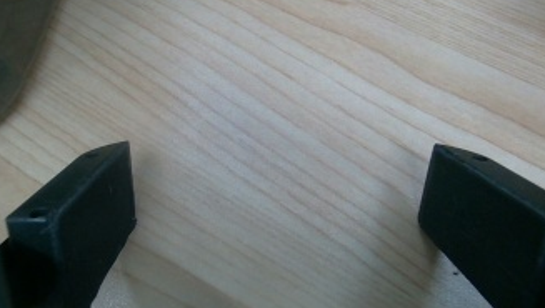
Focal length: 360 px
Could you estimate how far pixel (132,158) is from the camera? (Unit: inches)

around 4.2in

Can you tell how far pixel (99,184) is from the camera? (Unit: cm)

around 6.9cm

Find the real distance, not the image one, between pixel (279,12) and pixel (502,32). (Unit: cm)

around 8.3cm

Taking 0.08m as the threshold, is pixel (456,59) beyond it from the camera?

yes

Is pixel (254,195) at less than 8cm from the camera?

no

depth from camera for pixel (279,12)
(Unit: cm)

around 13.8cm

